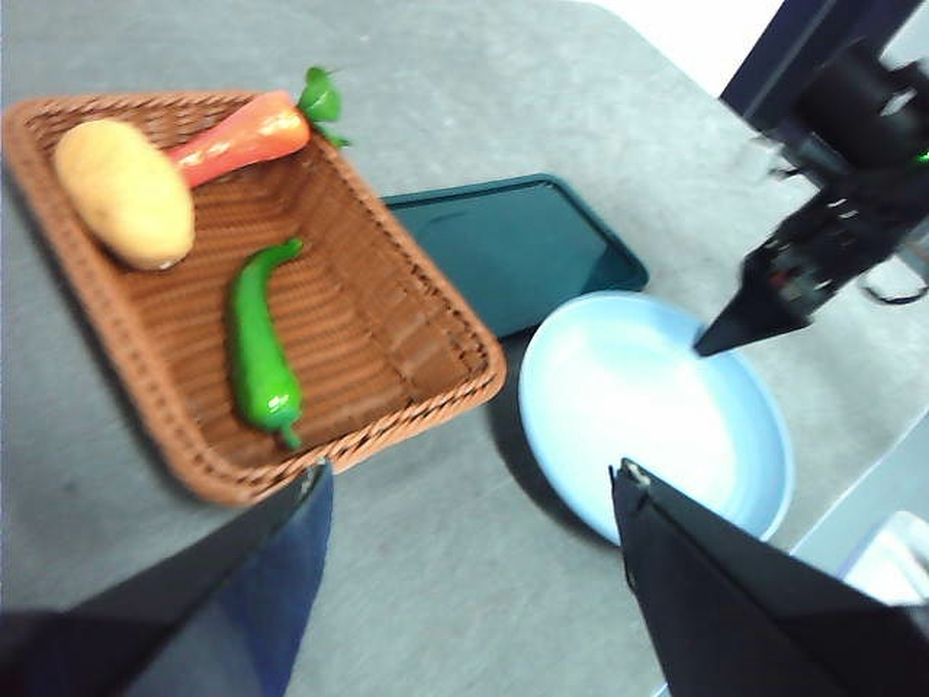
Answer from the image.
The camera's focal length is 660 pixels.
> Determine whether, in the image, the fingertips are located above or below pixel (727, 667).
above
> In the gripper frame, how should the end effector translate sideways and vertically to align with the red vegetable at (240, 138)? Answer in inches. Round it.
left 6 in and up 2 in
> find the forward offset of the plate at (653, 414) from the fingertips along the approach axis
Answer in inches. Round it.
approximately 13 in
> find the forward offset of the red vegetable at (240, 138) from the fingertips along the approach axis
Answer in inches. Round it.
approximately 14 in
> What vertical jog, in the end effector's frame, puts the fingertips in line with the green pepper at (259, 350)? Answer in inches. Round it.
down 2 in
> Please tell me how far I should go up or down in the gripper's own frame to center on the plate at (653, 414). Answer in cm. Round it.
down 15 cm
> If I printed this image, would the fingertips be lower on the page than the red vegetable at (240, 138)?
yes
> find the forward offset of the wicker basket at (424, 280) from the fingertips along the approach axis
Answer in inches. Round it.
approximately 12 in
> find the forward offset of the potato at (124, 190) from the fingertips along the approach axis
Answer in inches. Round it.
approximately 10 in
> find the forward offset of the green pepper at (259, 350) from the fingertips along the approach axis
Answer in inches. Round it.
approximately 9 in
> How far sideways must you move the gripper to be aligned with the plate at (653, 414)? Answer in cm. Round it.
right 13 cm
